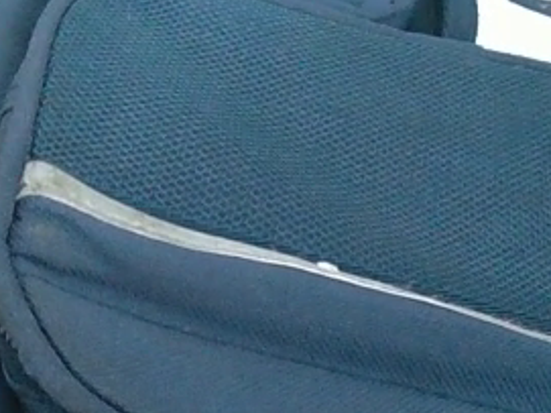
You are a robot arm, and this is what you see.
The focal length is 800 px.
the point at 505,363-the point at 62,363 closer to camera	The point at 62,363
lens-to-point at 316,123 distance	18.8 cm
viewer distance to the point at 454,348	14.7 cm
the point at 49,383–the point at 480,228 distance	10.4 cm
measured distance the point at 62,363 to the point at 316,123	9.1 cm
distance from the point at 454,348 to the point at 285,352	3.2 cm
lens-to-point at 49,383 distance	11.7 cm
